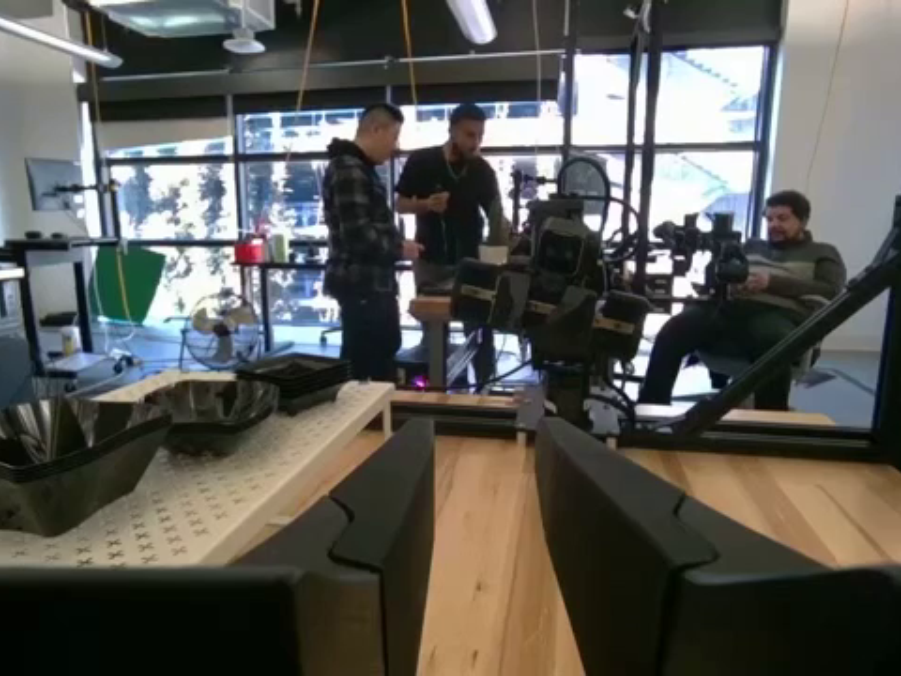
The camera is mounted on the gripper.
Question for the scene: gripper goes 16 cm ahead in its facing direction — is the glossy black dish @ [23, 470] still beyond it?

No

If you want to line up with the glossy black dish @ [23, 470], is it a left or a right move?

Left, that's it.

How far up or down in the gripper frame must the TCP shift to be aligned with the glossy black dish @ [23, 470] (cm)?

Moving 7.2 cm down aligns it.

